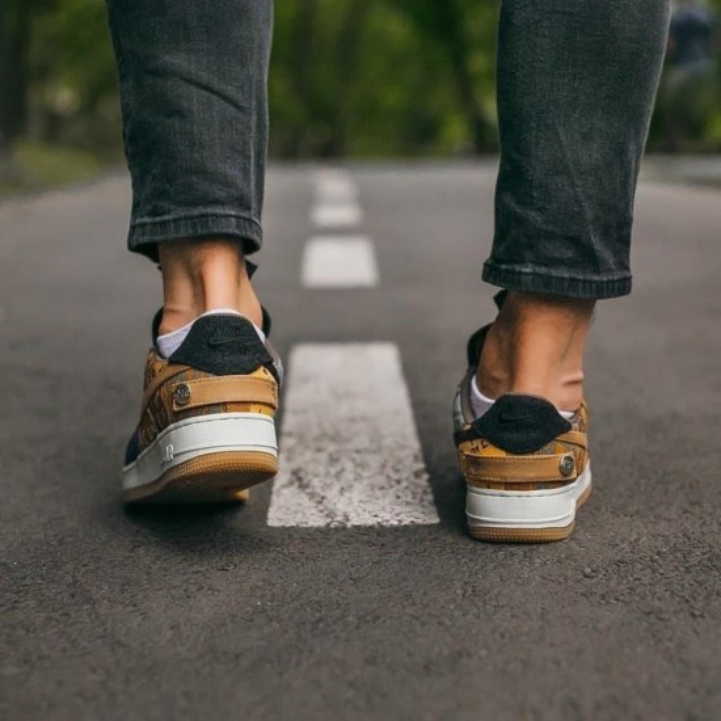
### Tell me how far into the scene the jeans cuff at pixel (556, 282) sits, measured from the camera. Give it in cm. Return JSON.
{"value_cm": 136.3}

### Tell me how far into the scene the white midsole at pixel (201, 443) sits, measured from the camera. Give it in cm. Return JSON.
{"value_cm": 133.4}

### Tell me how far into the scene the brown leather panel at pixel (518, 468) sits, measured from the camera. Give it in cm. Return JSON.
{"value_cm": 136.9}

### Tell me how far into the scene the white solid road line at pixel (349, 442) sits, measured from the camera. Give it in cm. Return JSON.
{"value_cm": 166.0}

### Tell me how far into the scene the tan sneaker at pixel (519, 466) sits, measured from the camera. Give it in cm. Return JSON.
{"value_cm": 136.9}

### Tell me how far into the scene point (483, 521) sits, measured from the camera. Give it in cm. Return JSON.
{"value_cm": 136.9}

